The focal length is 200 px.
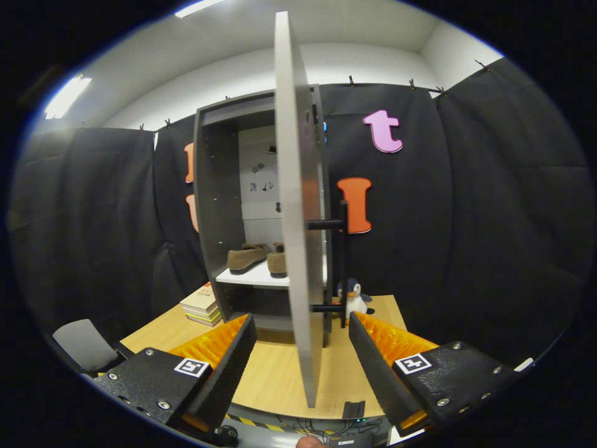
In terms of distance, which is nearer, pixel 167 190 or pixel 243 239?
pixel 243 239

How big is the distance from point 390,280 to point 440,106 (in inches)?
41.92

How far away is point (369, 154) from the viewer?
2.666ft

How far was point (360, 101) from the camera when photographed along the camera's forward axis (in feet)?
2.516

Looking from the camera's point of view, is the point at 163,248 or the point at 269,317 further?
the point at 163,248

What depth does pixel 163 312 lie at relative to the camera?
39.99 inches

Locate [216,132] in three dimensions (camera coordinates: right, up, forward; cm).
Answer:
(-27.9, 36.1, 59.5)

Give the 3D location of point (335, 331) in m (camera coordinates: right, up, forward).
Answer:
(0.138, -0.456, 0.651)

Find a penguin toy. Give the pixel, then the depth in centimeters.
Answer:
(355, 297), 72.2 centimeters

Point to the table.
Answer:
(275, 373)

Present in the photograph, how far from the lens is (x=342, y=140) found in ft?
2.693

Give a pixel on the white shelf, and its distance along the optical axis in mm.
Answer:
[250,278], 578 mm

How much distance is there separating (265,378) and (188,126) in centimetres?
151.0

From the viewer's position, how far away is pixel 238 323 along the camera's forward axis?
126 millimetres

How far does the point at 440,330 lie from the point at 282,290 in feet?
3.210

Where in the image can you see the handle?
[342,267]

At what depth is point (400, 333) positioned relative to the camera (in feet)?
0.322

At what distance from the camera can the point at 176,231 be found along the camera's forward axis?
3.751 feet

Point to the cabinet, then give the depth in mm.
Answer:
[216, 205], 626 mm

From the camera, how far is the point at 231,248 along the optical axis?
0.701 meters

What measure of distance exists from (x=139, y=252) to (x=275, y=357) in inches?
41.77

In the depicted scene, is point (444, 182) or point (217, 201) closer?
point (217, 201)
